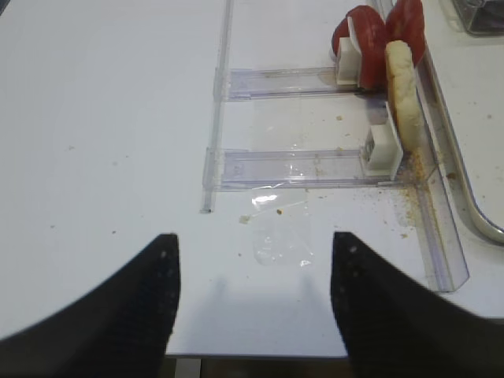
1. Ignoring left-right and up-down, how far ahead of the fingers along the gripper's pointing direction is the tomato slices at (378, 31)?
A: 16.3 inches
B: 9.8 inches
B
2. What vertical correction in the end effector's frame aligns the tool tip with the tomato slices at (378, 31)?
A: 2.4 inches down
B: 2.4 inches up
B
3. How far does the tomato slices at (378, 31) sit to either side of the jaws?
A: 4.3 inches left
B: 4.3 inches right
B
